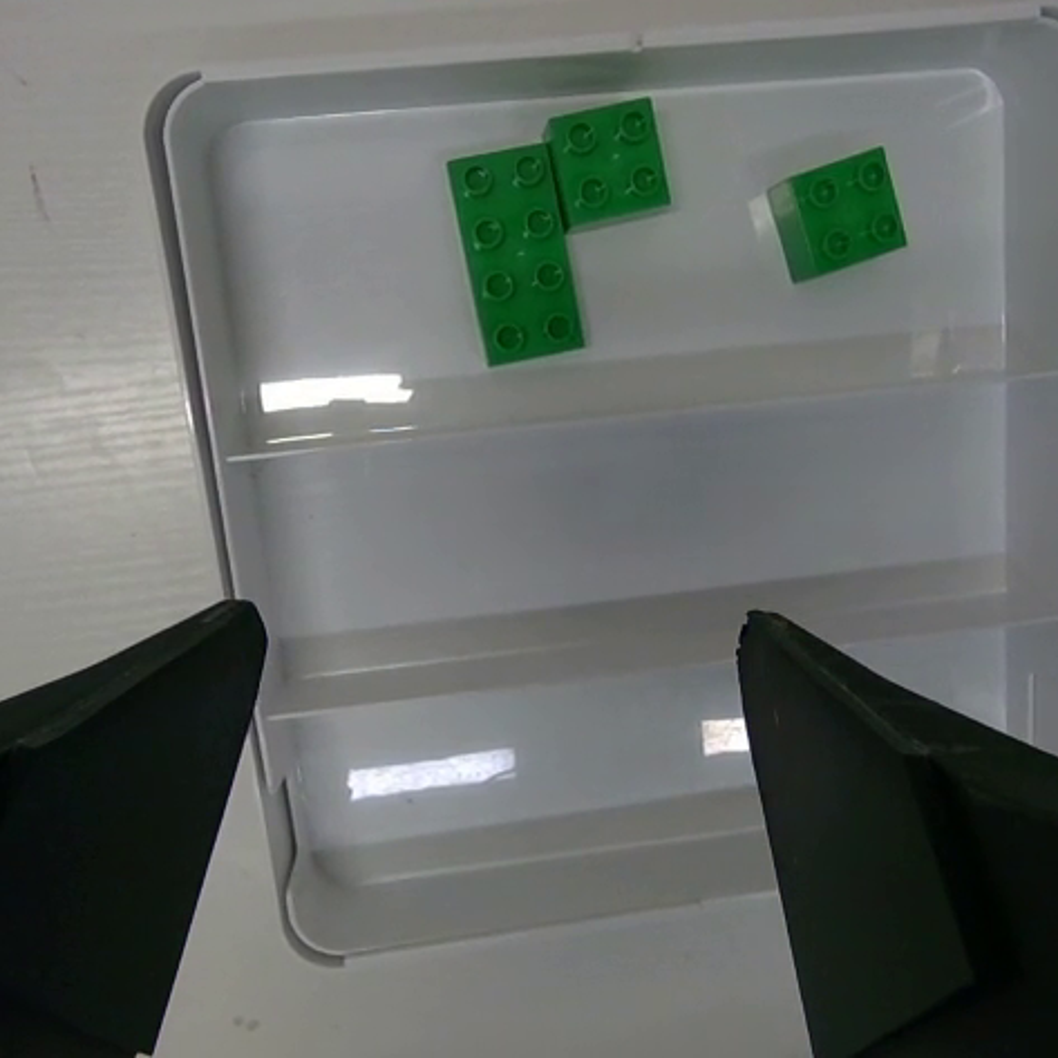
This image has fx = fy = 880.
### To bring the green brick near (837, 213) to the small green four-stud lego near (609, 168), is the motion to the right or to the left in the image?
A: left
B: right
A

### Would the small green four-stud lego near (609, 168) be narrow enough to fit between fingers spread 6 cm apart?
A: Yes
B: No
A

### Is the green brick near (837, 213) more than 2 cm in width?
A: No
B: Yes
B

